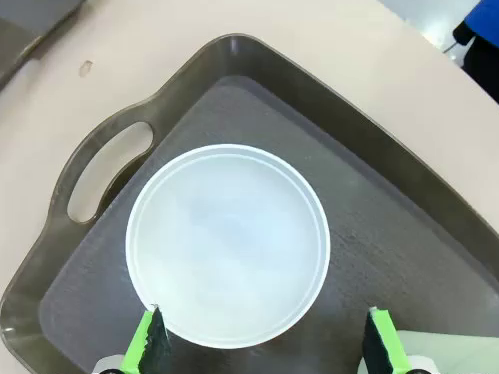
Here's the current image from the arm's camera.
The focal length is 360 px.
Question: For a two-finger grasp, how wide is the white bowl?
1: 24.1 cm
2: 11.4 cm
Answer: 2

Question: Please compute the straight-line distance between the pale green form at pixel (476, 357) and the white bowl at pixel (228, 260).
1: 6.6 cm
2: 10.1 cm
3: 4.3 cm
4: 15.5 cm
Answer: 4

